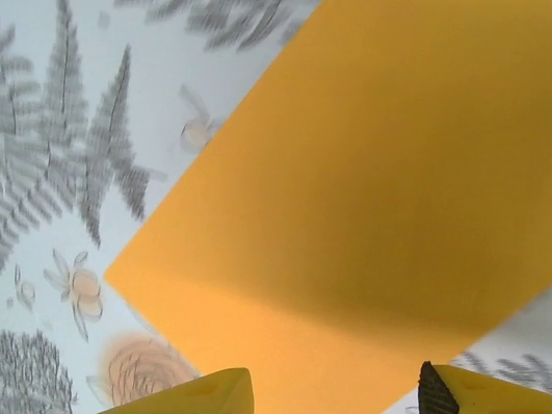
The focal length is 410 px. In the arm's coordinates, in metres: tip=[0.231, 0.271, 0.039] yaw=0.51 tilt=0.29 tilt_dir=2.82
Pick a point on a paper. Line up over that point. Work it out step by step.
Paper: pixel (414, 178)
Spot straight below the gripper: (356, 326)
Gap right in the image ≈ 0.015 m
Gap up in the image ≈ 0.044 m
Image right, in the arm's axes = (cos(yaw), sin(yaw)) = (cos(0.51), sin(0.51)) = (0.873, 0.488)
Image up, in the arm's axes = (-sin(yaw), cos(yaw)) = (-0.488, 0.873)
Move = gap right * image right + gap up * image up = 0.015 * (0.873, 0.488) + 0.044 * (-0.488, 0.873) = (-0.008, 0.046) m
Target = tip + move = (0.231, 0.271) + (-0.008, 0.046) = (0.223, 0.317) m
Distance to move = sqrt((-0.008)^2 + 0.046^2) = 0.047 m
Lined up to begin with (within 0.02 m)? 0.047 >= 0.02, so no
